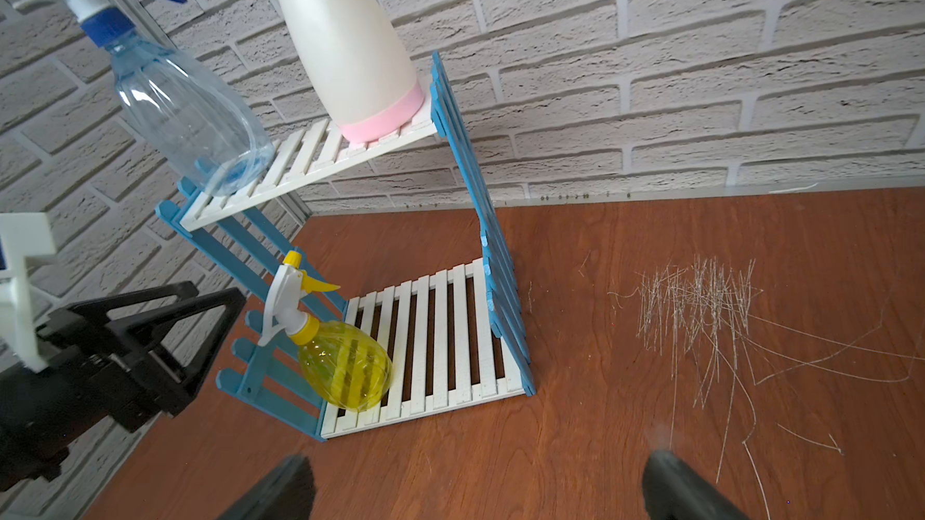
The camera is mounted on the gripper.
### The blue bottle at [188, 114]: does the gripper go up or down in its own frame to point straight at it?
Up

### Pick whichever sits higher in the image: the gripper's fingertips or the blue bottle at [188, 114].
The blue bottle at [188, 114]

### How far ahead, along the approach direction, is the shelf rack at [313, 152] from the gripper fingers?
29.3 centimetres

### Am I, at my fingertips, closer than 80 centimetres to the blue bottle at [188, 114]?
Yes

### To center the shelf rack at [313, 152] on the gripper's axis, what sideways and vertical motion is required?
Left by 16.7 centimetres / up by 3.3 centimetres

